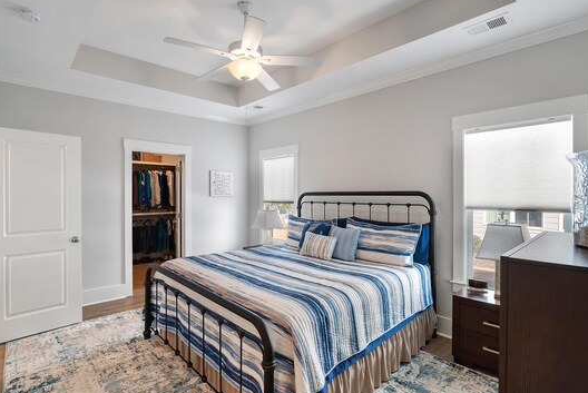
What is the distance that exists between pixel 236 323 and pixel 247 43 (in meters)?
2.07

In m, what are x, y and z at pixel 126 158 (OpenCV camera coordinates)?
(-2.28, -0.51, 4.34)

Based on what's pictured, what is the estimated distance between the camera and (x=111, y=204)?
4214 millimetres

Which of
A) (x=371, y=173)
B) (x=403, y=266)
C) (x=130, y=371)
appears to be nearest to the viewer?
(x=130, y=371)

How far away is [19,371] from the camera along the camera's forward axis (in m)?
2.46

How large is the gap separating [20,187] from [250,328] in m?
2.96

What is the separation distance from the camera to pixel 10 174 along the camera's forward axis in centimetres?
313

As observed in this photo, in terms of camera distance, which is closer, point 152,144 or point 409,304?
point 409,304

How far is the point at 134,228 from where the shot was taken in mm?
5845

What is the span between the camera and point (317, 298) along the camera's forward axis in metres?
2.05

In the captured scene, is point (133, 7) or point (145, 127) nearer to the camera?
point (133, 7)

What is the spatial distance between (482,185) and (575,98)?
899 mm

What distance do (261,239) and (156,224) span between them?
2.11m

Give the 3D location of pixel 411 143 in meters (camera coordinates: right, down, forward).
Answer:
(1.25, -0.57, 3.57)

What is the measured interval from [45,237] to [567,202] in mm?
4837

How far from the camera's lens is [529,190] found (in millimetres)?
2839

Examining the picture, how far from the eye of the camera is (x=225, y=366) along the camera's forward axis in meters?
2.06

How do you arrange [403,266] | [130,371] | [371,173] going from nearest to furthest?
[130,371]
[403,266]
[371,173]

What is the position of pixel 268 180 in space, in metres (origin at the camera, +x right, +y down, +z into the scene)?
(-0.43, -0.25, 5.44)

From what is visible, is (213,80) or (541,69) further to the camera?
(213,80)

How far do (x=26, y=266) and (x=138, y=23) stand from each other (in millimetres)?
2688

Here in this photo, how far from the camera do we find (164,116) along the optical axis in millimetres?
4714

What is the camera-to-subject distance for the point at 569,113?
2626 mm
